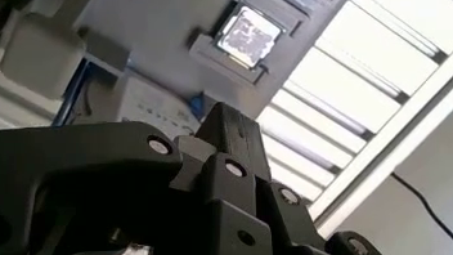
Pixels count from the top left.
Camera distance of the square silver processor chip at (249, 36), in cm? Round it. 34 centimeters
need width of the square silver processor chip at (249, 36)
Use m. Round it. 0.04 meters
